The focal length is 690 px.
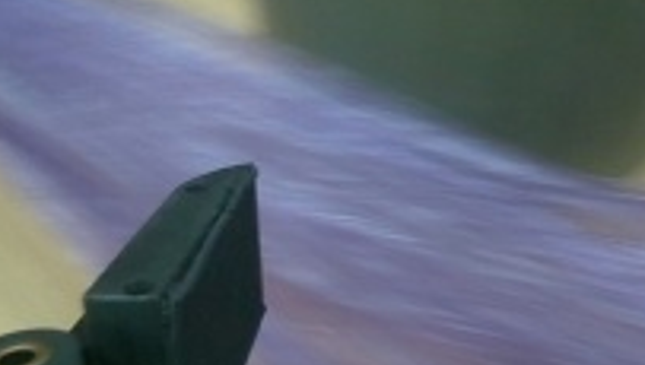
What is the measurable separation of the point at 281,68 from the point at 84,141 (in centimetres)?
6.9

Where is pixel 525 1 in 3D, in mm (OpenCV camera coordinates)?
(50, -44, 162)

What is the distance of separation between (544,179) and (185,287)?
6.44 inches

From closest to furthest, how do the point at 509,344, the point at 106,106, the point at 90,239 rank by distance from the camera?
the point at 509,344 → the point at 90,239 → the point at 106,106

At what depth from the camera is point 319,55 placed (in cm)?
22.3

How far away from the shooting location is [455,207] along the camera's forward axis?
211mm

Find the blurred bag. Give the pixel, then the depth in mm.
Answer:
(414, 252), 202 mm

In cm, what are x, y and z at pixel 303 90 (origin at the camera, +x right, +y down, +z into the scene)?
(-0.6, -3.2, 24.2)

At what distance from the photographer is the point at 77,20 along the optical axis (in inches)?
11.08

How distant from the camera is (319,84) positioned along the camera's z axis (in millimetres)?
235

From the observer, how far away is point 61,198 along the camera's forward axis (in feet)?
0.72

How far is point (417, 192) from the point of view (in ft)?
0.71

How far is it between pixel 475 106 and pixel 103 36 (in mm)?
153

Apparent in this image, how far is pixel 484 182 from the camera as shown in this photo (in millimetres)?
214

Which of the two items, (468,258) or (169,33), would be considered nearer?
(468,258)

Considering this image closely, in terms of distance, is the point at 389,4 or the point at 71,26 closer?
the point at 389,4

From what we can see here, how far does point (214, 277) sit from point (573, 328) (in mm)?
137

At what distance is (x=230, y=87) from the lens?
25.1 centimetres
